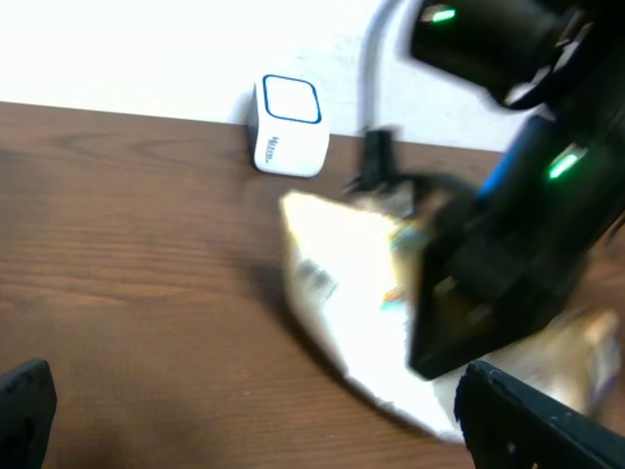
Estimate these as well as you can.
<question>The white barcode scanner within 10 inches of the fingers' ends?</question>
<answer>no</answer>
